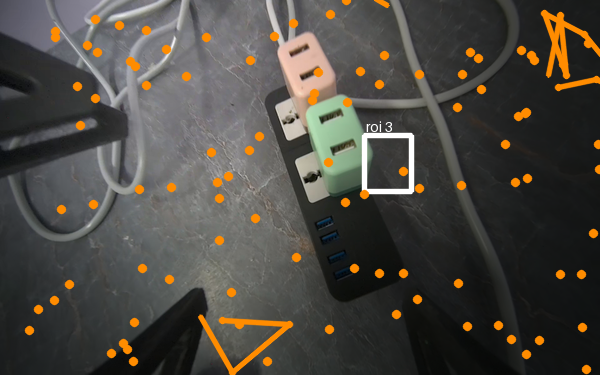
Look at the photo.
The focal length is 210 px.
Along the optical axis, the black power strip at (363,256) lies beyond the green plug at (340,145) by 2.5 centimetres.
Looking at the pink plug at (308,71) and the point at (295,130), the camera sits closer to the pink plug at (308,71).
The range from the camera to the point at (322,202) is 14.8 centimetres.
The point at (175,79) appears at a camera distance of 24.8 centimetres.
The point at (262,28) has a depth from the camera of 24.5 centimetres.
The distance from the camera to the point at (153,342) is 6.6 centimetres.
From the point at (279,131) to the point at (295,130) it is 1.4 centimetres.
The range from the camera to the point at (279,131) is 17.1 centimetres.
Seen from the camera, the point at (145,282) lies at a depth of 18.6 centimetres.
